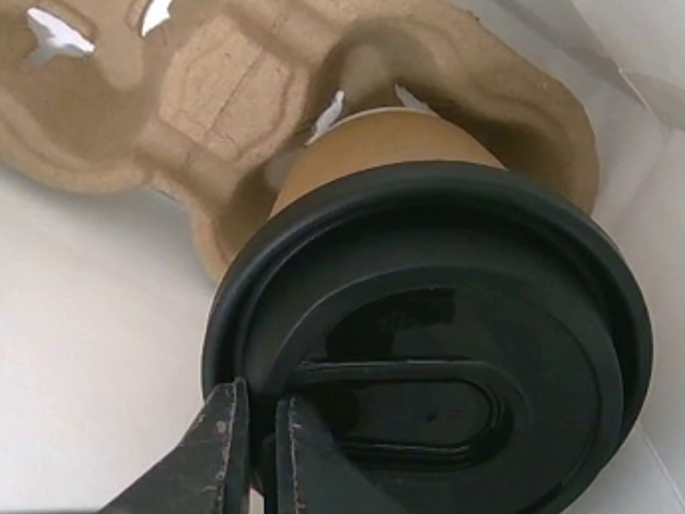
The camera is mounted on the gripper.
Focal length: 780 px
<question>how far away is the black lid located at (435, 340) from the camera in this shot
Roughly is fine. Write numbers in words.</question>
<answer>Fourteen centimetres.</answer>
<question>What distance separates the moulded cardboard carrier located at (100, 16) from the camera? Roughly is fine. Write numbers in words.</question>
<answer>Twenty-four centimetres.</answer>
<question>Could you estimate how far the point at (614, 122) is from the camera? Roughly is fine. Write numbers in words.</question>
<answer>Twenty-seven centimetres.</answer>
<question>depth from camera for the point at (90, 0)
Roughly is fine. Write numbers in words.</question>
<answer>Twenty-four centimetres.</answer>
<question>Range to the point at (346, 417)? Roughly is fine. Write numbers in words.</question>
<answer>Fifteen centimetres.</answer>
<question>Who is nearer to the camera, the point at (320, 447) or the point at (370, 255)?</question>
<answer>The point at (320, 447).</answer>
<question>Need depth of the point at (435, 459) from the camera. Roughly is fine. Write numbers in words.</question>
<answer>Fifteen centimetres.</answer>
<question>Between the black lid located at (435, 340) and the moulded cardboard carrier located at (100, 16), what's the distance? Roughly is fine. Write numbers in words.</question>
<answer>Seventeen centimetres.</answer>
